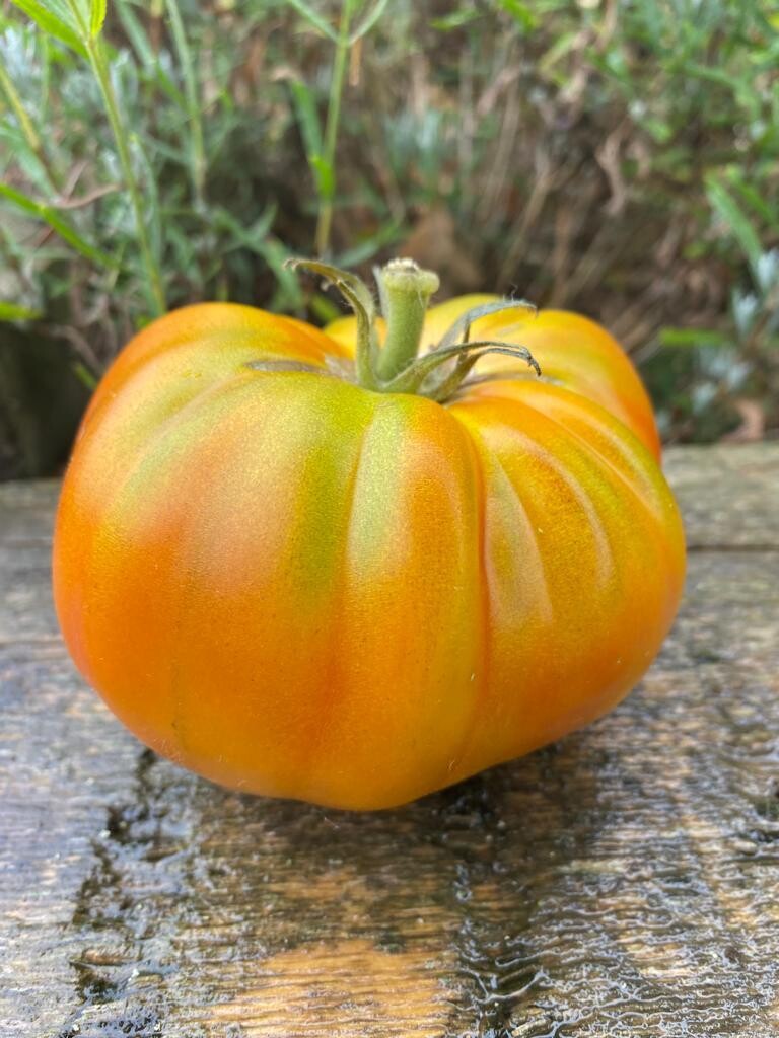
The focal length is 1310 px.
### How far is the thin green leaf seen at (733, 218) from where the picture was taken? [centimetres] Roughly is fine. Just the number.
34

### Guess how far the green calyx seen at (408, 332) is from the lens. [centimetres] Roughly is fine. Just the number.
24

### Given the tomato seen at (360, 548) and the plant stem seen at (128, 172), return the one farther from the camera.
plant stem

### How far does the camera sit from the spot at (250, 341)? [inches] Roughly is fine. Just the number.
9

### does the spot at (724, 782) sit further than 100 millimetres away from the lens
yes

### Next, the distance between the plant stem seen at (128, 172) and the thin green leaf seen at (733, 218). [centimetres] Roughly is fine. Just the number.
16

